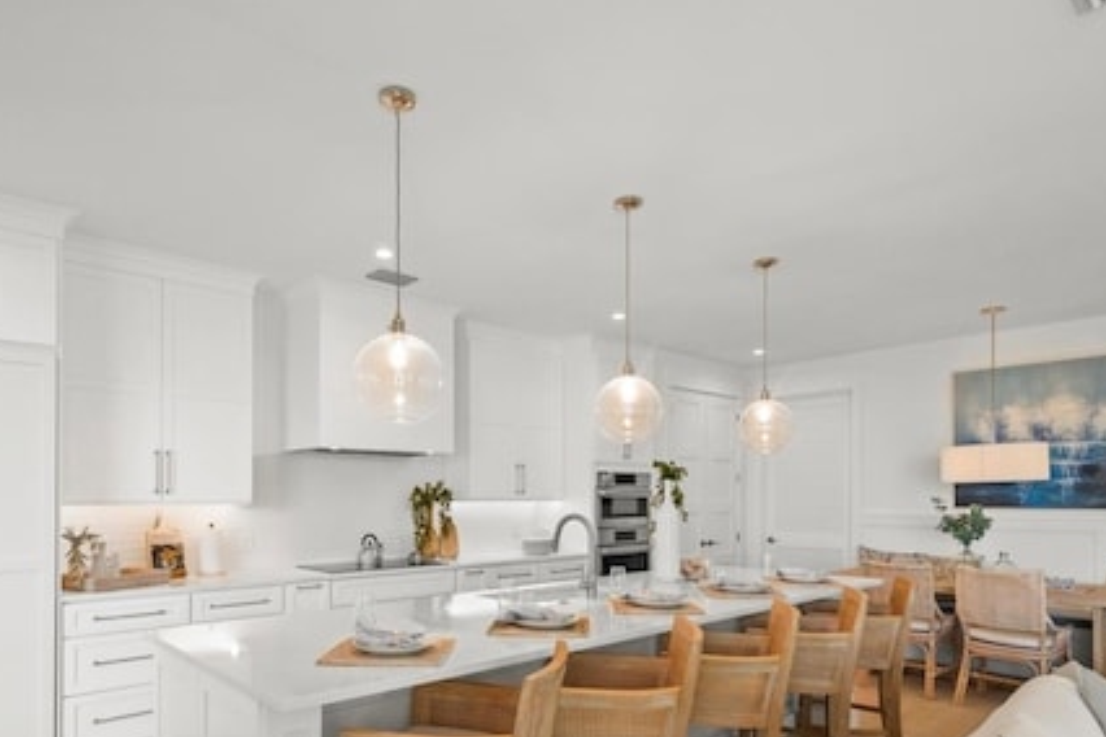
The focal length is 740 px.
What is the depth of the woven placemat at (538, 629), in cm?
240.6
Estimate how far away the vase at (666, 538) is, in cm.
353.1
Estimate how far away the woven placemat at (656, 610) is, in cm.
283.1
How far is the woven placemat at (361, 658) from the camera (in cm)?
204.8
